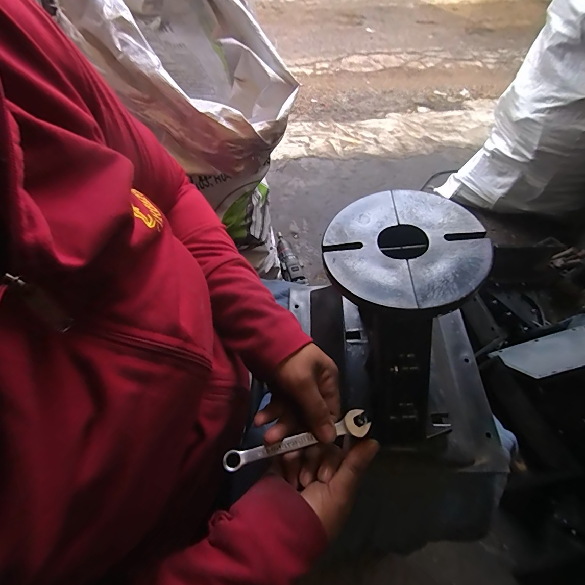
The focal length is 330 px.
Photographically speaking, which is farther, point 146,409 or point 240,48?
point 240,48

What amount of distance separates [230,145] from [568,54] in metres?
1.071

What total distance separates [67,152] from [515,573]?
1.026 metres

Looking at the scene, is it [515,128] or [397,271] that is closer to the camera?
[397,271]

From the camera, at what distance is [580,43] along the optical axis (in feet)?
2.917

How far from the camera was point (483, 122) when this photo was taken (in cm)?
183.9

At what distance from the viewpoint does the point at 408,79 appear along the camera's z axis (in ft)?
7.806

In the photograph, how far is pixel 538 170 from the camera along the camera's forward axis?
1091mm

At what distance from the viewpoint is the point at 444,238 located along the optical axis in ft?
0.794

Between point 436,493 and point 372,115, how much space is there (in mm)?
2072

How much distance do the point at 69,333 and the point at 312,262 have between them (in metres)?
0.967

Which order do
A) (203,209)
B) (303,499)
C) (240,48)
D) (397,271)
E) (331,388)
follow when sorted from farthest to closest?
(240,48) → (203,209) → (331,388) → (303,499) → (397,271)

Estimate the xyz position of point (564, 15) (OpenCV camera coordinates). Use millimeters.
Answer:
(746, -758, 904)

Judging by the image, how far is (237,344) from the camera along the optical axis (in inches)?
12.96

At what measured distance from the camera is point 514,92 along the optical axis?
1083 millimetres

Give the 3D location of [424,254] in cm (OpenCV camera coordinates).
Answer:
(9.3, -2.7, 23.4)

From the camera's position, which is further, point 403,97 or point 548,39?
point 403,97

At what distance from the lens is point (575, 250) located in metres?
1.016

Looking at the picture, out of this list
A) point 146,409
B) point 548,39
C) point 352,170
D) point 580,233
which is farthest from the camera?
point 352,170

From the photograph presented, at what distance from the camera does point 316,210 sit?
127.2cm

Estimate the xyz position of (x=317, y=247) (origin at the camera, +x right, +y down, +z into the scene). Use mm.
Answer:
(87, -159, 1160)

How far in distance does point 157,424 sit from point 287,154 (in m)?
1.476

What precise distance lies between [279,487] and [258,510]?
0.084 ft
